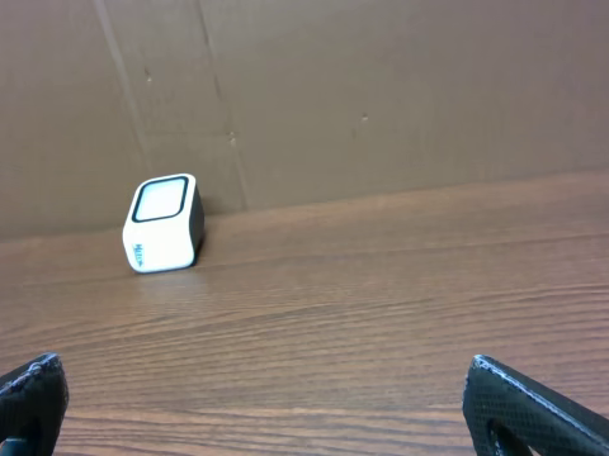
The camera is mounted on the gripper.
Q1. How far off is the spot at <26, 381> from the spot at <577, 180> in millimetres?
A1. About 649 mm apart.

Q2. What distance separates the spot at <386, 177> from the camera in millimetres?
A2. Approximately 620 mm.

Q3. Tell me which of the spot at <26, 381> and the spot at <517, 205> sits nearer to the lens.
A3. The nearer one is the spot at <26, 381>.

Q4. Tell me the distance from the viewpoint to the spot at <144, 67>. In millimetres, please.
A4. It's 567 mm away.

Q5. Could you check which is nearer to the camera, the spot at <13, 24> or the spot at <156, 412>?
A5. The spot at <156, 412> sits closer.

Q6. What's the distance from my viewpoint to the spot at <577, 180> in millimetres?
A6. Roughly 570 mm.

